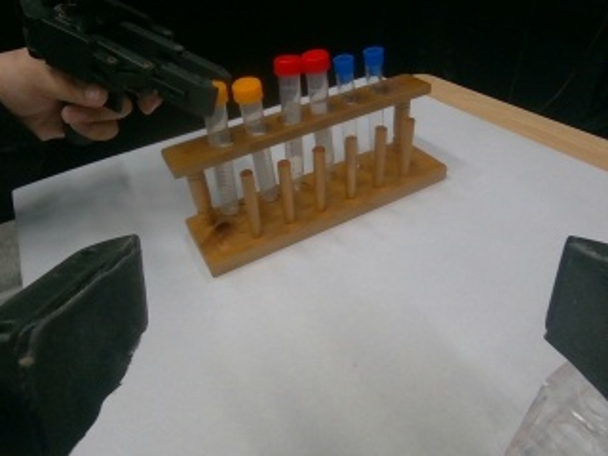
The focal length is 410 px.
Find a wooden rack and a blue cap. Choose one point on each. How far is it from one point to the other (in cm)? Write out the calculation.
Wooden rack: at (367, 183), depth: about 38.1 cm
Blue cap: at (344, 59), depth: about 33.7 cm
Difference in the image plane: about 10.0 cm
Depth difference = 38.1 - 33.7 = 4.4 cm
Total distance = sqrt(difference in the image plane^2 + depth difference^2) = sqrt(10.0^2 + 4.4^2) = 10.9 cm
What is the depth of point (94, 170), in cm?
47.3
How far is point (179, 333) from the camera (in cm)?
28.6
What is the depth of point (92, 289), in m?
0.068
